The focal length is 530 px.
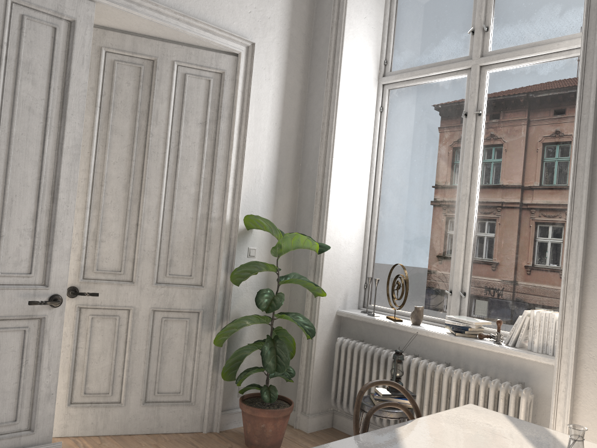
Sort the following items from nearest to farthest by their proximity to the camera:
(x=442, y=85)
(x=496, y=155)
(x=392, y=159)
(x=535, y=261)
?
(x=535, y=261) → (x=496, y=155) → (x=442, y=85) → (x=392, y=159)

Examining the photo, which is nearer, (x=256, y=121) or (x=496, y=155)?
(x=496, y=155)

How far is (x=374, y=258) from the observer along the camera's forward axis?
4446 mm

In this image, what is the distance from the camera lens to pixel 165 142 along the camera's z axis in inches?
150

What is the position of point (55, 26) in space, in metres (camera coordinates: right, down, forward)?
(-1.42, -1.16, 3.13)

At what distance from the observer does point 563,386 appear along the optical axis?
110 inches

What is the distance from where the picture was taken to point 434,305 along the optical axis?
3987mm

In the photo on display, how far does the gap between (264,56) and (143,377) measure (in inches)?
101

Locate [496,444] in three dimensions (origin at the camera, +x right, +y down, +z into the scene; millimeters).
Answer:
(755, 840, 2029)

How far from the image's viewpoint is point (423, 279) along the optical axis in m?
4.08

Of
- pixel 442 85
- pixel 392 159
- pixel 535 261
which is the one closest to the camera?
pixel 535 261

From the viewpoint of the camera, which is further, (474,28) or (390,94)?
(390,94)

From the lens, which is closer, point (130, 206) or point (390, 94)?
point (130, 206)

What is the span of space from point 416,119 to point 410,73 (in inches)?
14.9

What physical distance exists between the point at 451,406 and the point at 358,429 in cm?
150

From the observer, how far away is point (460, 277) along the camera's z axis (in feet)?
12.5

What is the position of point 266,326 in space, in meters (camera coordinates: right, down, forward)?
(-0.26, 0.82, 4.28)

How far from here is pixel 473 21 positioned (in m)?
3.93

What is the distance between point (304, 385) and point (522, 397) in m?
1.70

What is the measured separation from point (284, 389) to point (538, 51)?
3133 mm

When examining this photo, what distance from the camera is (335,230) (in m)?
4.24

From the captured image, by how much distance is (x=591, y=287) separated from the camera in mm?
2744

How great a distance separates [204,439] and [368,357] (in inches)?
51.6
